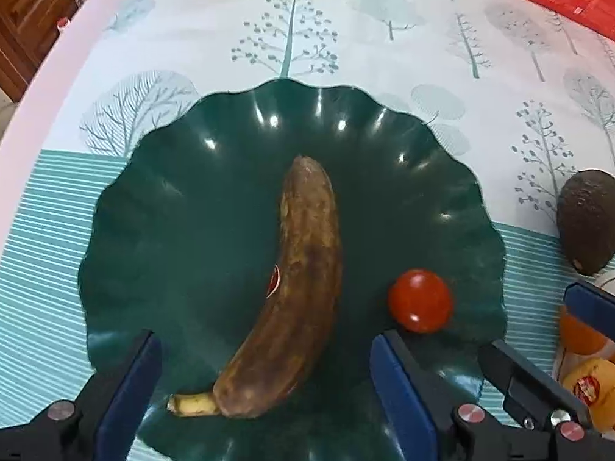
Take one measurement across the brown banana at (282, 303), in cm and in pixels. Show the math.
Physical size ~ 12.2 cm
Opposite edges: (224, 416), (336, 202)
Size in the image = sqrt((336 - 224)**2 + (416 - 202)**2) = 242 px
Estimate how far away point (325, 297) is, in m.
0.173
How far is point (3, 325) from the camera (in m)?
0.214
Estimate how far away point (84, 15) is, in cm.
30.7
